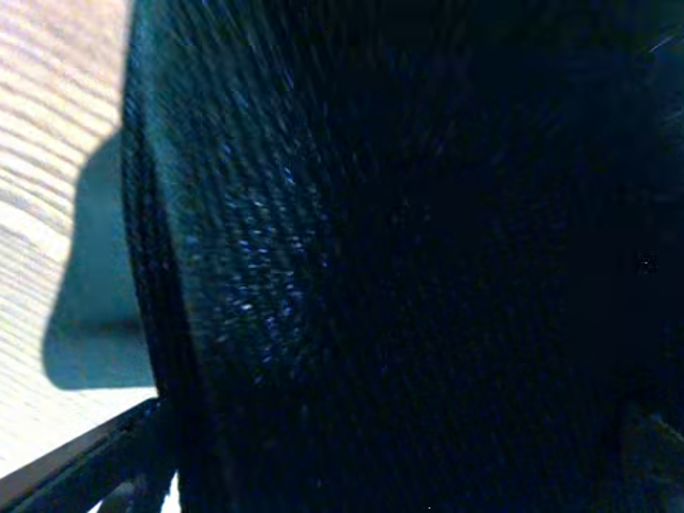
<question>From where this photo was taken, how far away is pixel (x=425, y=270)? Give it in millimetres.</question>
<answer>around 98 millimetres</answer>
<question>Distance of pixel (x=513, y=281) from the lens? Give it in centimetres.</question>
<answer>around 9.5 centimetres</answer>
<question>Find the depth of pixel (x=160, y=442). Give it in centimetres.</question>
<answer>around 9.4 centimetres</answer>
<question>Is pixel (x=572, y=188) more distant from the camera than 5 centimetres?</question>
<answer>yes</answer>
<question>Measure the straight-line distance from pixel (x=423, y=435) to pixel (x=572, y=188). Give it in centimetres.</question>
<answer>around 6.1 centimetres</answer>
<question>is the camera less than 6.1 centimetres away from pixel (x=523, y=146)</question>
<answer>no</answer>
